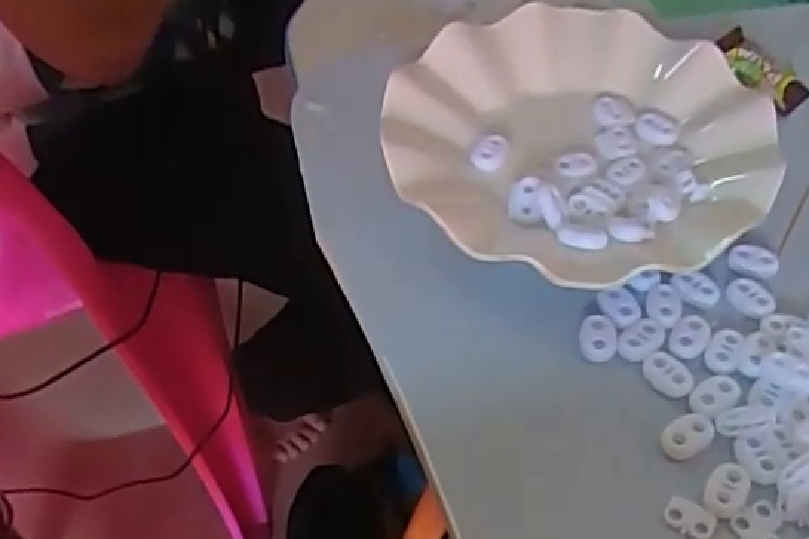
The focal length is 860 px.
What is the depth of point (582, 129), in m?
0.383
